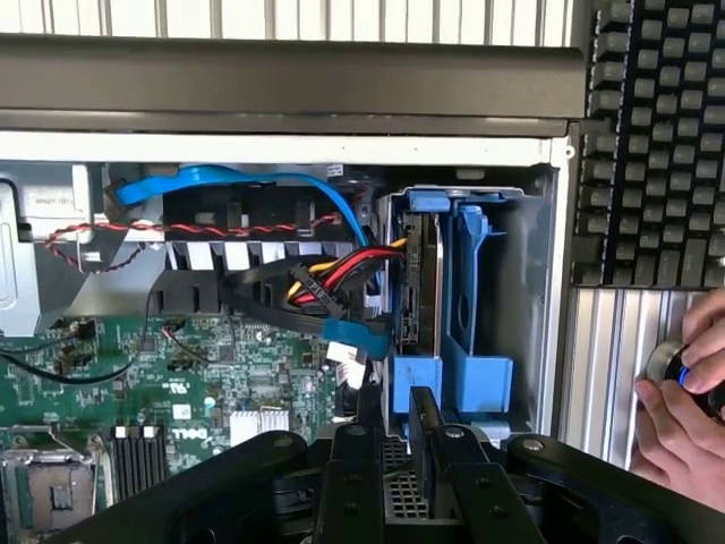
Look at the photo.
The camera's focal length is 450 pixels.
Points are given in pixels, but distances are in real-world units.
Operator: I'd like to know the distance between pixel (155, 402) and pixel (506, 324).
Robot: approx 26.9 cm
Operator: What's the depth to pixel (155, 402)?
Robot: Roughly 34.3 cm.
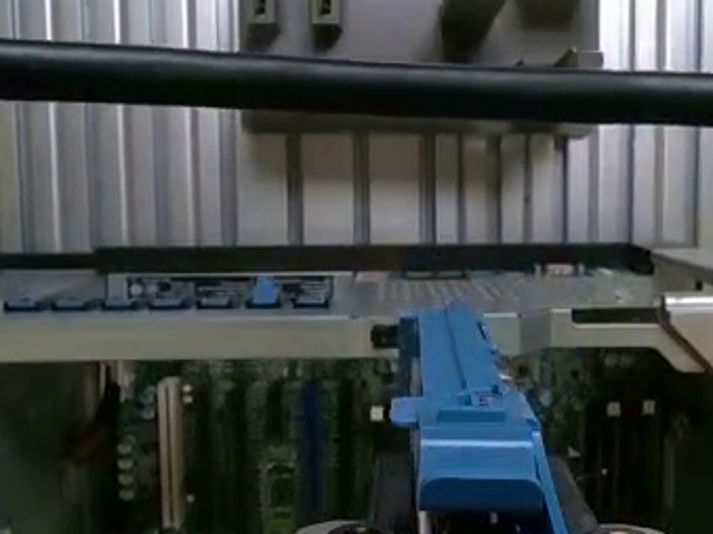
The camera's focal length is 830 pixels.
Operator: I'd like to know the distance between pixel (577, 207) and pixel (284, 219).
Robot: approx 17.6 cm
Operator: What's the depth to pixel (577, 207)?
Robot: Roughly 49.3 cm.
